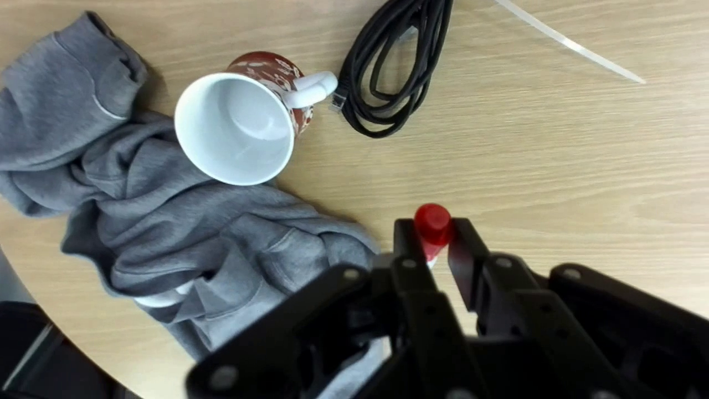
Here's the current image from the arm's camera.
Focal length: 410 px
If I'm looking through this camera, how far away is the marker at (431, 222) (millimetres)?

Around 162 millimetres.

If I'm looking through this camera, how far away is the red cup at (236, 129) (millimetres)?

Around 393 millimetres.

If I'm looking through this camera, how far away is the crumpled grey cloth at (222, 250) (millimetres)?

Around 400 millimetres.

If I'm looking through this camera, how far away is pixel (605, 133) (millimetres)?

Around 385 millimetres.

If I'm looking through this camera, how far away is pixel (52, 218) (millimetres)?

Around 487 millimetres.

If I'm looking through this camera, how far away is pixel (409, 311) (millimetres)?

Around 96 millimetres.

